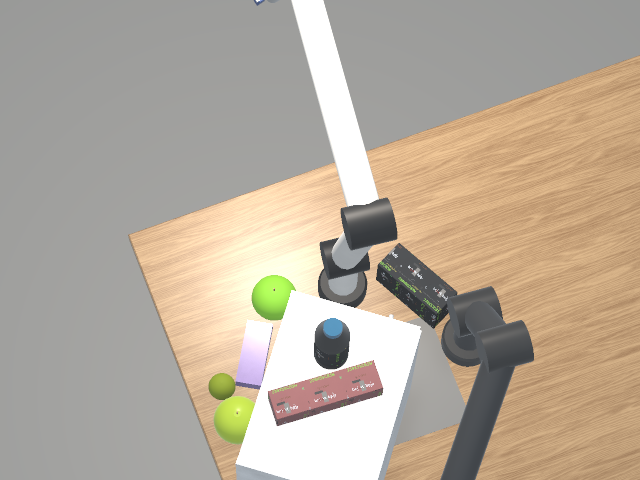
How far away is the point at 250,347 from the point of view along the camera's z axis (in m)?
3.622

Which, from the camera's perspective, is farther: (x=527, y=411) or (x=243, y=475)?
(x=527, y=411)

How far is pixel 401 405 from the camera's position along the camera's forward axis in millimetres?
3361

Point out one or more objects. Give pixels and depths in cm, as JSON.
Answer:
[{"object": "bottle", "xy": [331, 343], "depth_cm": 319.4}, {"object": "box", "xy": [415, 285], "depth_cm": 361.3}]

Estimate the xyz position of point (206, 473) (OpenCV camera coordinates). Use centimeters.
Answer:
(-24.0, 49.4, 433.5)

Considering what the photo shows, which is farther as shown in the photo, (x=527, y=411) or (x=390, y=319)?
(x=527, y=411)

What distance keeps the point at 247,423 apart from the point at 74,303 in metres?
1.051

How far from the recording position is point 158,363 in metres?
4.424

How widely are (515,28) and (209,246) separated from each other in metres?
1.314

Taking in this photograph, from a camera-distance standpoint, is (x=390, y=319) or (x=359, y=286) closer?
(x=390, y=319)

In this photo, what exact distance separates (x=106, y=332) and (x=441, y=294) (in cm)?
108.4

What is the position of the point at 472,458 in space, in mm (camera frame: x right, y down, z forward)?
(250, 358, 3364)

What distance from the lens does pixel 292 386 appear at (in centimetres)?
323.6

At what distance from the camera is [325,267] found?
3.546m

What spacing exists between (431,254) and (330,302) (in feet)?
1.442

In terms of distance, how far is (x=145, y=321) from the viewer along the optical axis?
4459 millimetres

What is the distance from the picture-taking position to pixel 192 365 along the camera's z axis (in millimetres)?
3633

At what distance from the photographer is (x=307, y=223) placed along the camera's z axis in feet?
12.265
